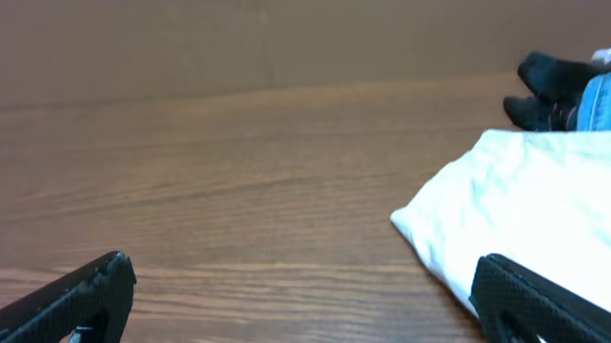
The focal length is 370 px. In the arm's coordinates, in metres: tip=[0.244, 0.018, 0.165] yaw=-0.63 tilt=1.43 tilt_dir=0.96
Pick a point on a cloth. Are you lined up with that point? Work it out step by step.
Cloth: at (550, 198)
Where the gripper would land if lowered vertically: below the image
Gap right in the image ≈ 0.185 m
Gap up in the image ≈ 0.162 m
Image right, in the arm's axes = (cos(yaw), sin(yaw)) = (cos(-0.63), sin(-0.63)) = (0.808, -0.589)
Image up, in the arm's axes = (-sin(yaw), cos(yaw)) = (0.589, 0.808)
Move = gap right · image right + gap up · image up = 0.185 · (0.808, -0.589) + 0.162 · (0.589, 0.808) = (0.245, 0.022) m
Target = tip + move = (0.244, 0.018) + (0.245, 0.022) = (0.489, 0.040) m
Length of the move = √(0.245² + 0.022²) = 0.246 m
Lined up (within 0.02 m)? 0.246 ≥ 0.02, so no
